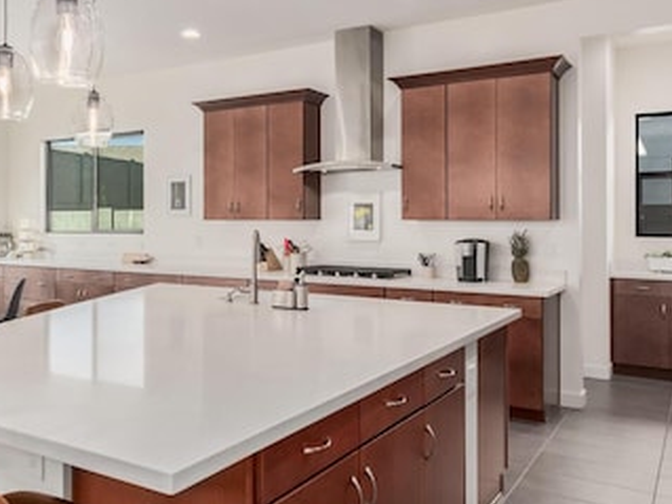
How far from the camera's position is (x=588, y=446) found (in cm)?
411

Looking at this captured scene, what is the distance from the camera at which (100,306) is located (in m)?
3.13

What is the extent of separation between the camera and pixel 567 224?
4.94 metres

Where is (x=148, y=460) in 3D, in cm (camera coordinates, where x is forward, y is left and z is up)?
(119, 34, -38)

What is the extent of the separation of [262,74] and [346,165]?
60.7 inches

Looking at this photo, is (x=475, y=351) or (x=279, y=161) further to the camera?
(x=279, y=161)

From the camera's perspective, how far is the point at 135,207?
7239 millimetres

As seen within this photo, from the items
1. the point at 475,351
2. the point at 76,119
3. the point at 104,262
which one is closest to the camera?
the point at 475,351

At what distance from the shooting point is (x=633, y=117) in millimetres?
6261

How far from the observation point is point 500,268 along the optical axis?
519cm

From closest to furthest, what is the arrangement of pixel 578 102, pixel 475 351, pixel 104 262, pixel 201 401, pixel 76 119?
pixel 201 401
pixel 475 351
pixel 76 119
pixel 578 102
pixel 104 262

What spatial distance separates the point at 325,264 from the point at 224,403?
14.2 feet

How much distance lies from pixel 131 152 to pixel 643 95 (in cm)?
520

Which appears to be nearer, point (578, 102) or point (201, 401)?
point (201, 401)

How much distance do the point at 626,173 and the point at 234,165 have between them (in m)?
3.63

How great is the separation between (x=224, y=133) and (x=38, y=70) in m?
3.71

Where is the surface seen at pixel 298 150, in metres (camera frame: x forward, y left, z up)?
(5.70, 0.35, 0.89)

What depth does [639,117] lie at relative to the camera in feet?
20.5

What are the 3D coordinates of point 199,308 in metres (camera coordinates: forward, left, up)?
(3.15, 0.67, -0.27)

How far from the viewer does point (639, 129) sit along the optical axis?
6273 mm

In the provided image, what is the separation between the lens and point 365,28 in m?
5.30

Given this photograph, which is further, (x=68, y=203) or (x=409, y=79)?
(x=68, y=203)

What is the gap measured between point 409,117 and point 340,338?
10.6 feet
